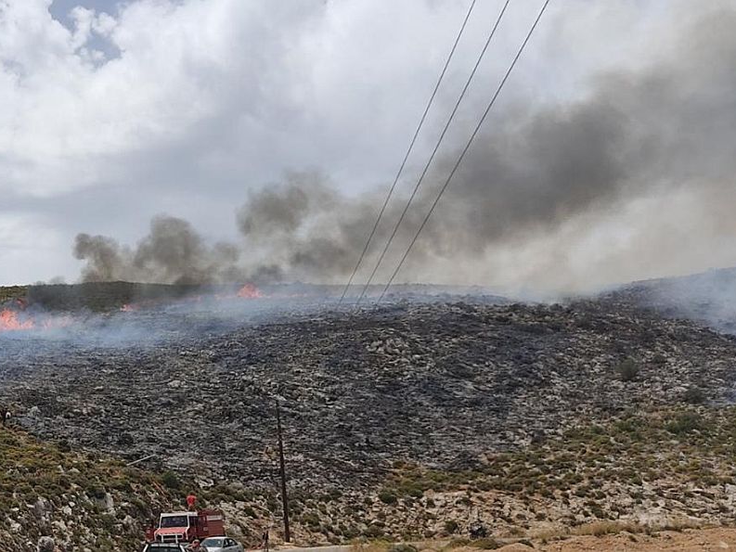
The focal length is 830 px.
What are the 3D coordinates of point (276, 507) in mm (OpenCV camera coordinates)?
(-5397, 13634, 48478)

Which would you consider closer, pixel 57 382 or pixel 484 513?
pixel 484 513

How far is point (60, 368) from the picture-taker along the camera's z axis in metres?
67.8

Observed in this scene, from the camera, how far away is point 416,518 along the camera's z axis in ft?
162

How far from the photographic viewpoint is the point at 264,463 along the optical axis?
54472 millimetres

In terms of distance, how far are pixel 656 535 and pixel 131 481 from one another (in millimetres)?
27217

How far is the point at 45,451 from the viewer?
152 ft

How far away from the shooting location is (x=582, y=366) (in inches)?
2951

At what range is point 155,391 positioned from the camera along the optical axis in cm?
6456

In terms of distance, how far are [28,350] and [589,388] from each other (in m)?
49.8

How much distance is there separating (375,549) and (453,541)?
5.97m

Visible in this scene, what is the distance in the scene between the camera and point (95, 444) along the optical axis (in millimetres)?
51744

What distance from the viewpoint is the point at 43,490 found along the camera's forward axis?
38.8m

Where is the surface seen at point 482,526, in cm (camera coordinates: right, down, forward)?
(649, 1424, 4693)

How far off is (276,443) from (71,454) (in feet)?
47.2

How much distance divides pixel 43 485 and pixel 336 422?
26861mm

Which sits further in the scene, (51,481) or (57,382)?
(57,382)

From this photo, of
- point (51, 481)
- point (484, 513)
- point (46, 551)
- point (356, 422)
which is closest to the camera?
point (46, 551)

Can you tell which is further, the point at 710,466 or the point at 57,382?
the point at 57,382

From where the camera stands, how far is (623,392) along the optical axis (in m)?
69.0

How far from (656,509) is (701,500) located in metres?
3.06

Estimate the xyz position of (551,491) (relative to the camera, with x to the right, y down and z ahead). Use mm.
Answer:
(11504, 13485, 51731)

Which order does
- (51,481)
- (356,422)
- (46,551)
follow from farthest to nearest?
(356,422)
(51,481)
(46,551)
